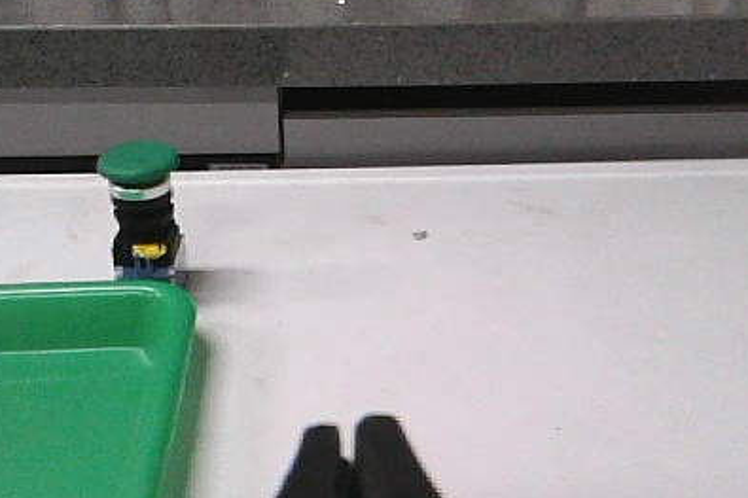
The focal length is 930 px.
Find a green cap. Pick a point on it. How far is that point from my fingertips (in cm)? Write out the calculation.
Where the fingertips would meet: pixel (368, 493), depth ≈ 11.7 cm
Green cap: pixel (142, 163), depth ≈ 43.3 cm
Forward = object depth − fingertip depth = 43.3 − 11.7 = 31.6 cm
Right of the fingertips ≈ -9.6 cm
Down from the fingertips ≈ -6.6 cm
Distance = √(forward² + right² + down²) = √(31.6² + (-9.6)² + (-6.6)²) = 33.7 cm
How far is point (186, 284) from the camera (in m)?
0.48
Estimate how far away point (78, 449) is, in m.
0.37
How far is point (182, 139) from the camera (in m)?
0.60
